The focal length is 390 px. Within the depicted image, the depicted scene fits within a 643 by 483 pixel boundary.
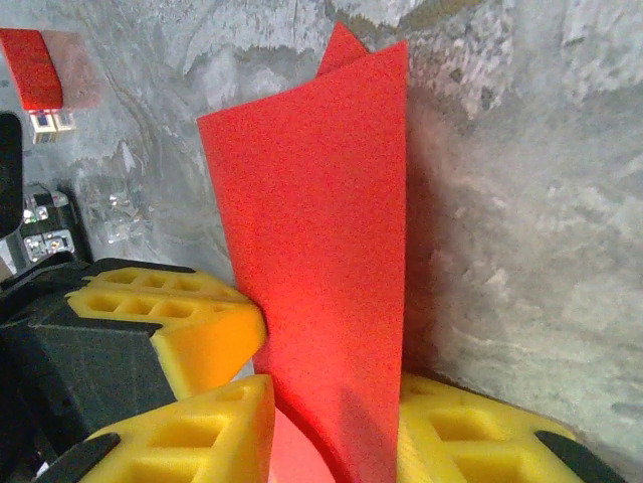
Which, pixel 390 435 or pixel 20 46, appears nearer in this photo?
pixel 390 435

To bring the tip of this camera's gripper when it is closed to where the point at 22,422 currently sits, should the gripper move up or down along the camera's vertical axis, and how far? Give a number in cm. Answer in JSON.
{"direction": "down", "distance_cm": 2.3}

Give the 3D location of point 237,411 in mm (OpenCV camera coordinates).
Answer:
(-16, 31, 72)

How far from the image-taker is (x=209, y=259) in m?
0.17

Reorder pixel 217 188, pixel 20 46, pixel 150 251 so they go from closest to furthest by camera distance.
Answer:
pixel 217 188 → pixel 150 251 → pixel 20 46

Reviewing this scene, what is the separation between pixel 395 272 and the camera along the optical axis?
7.8 cm

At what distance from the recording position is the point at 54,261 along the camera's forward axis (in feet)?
0.58

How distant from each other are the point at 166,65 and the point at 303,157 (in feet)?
0.31

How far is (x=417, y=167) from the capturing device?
0.250 feet

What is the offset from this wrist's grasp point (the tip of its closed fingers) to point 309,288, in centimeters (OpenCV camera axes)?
(-0.5, -2.3, 1.5)

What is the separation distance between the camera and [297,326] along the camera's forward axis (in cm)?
11.9

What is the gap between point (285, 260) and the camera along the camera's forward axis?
11.5cm

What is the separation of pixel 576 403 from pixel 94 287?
0.14m

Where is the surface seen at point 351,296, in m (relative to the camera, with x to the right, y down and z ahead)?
(0.007, 0.013, 0.093)

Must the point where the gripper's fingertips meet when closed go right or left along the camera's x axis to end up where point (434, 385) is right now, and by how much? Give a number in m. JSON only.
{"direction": "right", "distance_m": 0.022}

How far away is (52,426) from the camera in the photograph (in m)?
0.13

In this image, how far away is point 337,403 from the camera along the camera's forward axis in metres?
0.11

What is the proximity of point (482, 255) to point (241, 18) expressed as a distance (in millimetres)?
90

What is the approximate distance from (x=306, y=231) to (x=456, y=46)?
0.06 metres

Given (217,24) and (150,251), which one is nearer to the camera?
(217,24)

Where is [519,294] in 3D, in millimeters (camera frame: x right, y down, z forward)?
(34, 9, 67)

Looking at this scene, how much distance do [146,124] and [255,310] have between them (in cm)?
11.5

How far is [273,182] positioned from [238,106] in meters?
0.03

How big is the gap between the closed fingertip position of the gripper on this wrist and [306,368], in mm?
28

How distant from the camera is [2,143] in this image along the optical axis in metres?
0.13

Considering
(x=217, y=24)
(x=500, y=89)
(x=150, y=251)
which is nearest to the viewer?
(x=500, y=89)

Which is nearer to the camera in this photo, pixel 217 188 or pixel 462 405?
pixel 462 405
